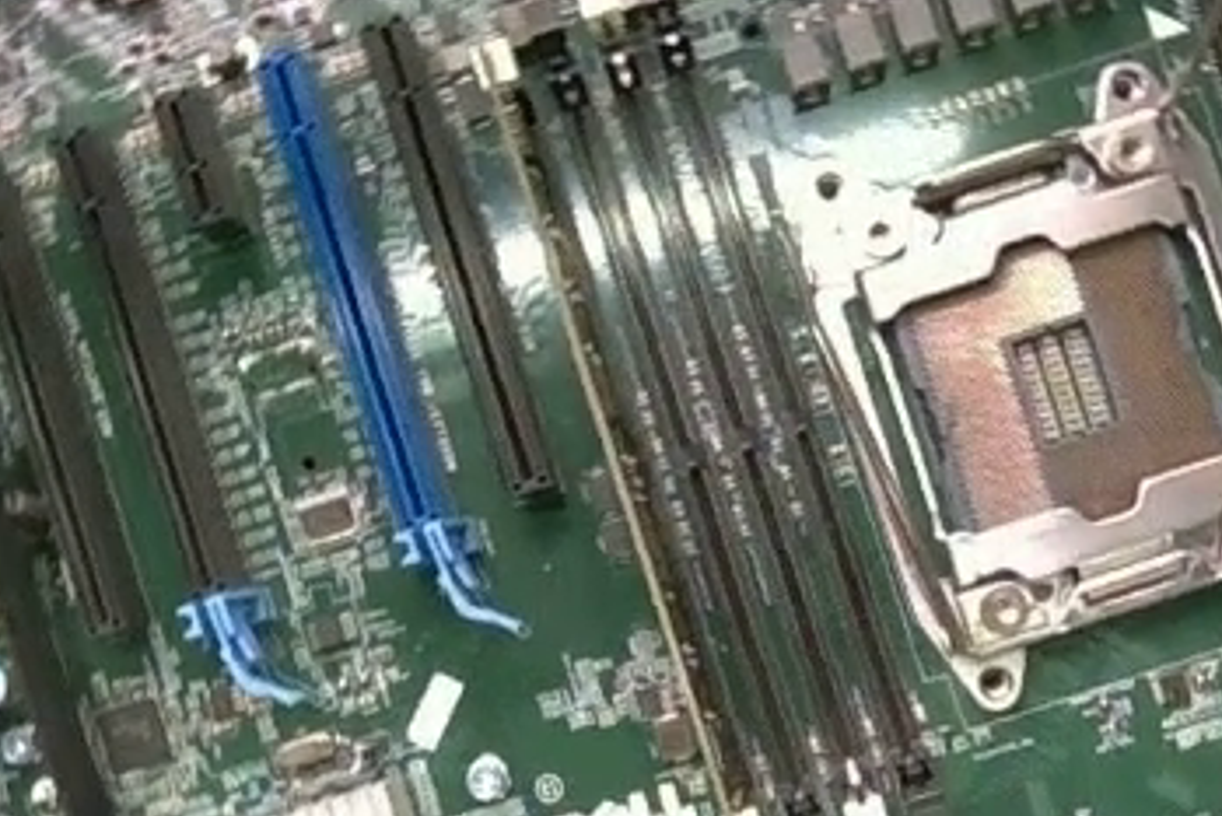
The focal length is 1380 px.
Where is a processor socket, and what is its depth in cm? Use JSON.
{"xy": [1080, 443], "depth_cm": 24.4}
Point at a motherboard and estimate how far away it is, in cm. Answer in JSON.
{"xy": [709, 429], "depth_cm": 24.9}
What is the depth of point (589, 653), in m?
0.25
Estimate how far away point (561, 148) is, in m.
0.25
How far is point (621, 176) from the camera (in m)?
0.25
